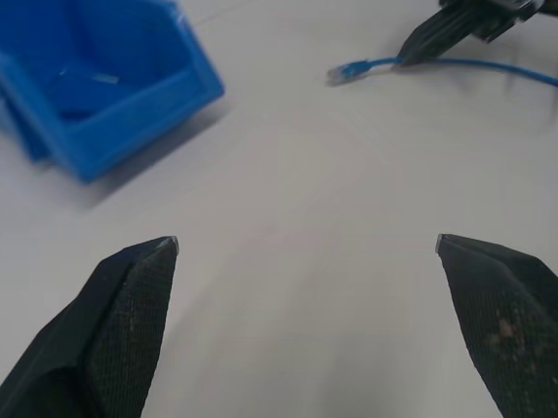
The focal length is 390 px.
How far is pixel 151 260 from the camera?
83 mm

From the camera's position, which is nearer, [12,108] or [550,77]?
[12,108]

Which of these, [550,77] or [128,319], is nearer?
[128,319]

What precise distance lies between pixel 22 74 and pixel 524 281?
0.705 feet

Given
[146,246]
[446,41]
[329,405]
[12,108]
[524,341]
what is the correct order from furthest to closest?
[446,41], [12,108], [329,405], [146,246], [524,341]

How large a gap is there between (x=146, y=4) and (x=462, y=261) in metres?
0.259

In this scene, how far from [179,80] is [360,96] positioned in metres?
0.152

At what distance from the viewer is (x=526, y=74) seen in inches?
14.42

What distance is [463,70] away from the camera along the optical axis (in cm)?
36.3

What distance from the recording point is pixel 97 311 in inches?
2.51

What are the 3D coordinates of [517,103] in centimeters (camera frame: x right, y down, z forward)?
(20.7, -9.2, 33.2)

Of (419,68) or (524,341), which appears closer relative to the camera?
(524,341)

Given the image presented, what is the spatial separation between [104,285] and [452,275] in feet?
0.263

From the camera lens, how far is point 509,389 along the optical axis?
0.071 metres

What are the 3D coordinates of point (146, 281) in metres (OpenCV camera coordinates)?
(-0.028, 0.015, 0.080)

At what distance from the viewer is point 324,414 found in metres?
0.136

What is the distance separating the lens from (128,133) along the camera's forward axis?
0.710 feet

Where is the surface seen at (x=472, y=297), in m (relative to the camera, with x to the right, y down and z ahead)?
(0.043, 0.020, 0.085)

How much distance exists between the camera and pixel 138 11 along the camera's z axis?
10.36 inches

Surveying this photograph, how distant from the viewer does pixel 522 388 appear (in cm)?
6.8

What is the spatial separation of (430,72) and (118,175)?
11.34 inches

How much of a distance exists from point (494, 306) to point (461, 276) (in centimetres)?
1.5

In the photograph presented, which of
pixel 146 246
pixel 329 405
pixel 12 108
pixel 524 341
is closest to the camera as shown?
pixel 524 341
